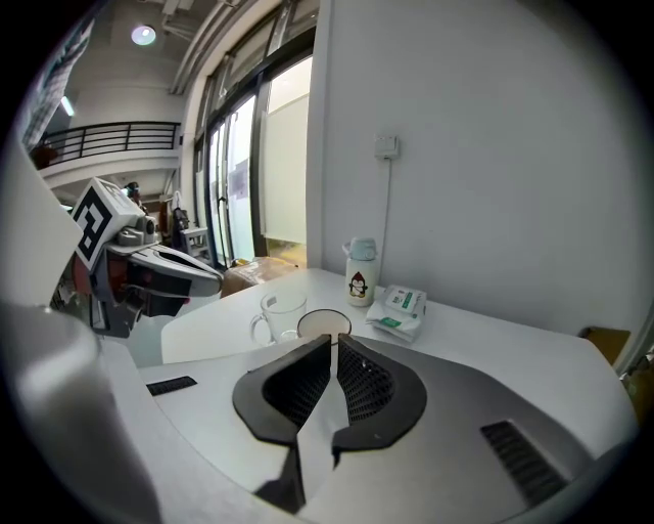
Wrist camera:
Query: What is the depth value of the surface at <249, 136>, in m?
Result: 1.216 m.
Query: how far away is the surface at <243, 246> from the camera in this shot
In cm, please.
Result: 167.9 cm.
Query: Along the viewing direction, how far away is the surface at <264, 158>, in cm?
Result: 122.2 cm.
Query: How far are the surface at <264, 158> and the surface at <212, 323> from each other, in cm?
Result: 147.7 cm.
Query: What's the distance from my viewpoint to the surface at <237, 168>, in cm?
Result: 141.9 cm.
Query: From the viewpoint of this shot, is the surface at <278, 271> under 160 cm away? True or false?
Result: True.
